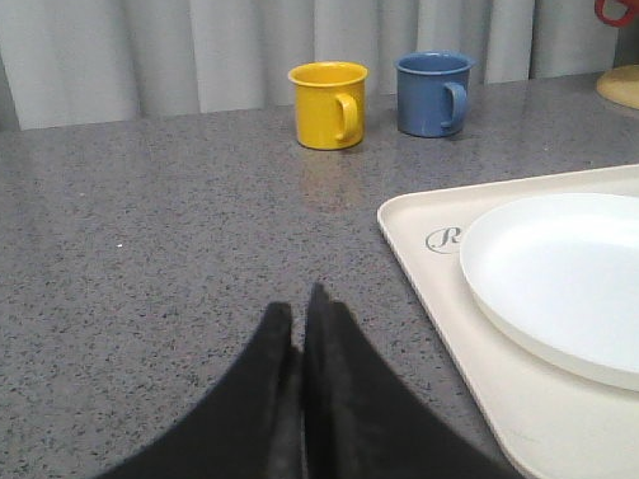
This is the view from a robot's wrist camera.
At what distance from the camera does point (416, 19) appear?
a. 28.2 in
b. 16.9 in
a
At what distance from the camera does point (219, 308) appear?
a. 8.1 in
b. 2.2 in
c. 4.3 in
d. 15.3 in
d
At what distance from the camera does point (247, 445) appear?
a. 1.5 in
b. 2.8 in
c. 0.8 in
b
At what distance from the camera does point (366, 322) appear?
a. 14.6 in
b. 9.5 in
a
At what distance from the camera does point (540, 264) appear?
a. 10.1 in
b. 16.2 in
b
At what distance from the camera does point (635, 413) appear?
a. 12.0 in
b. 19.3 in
a
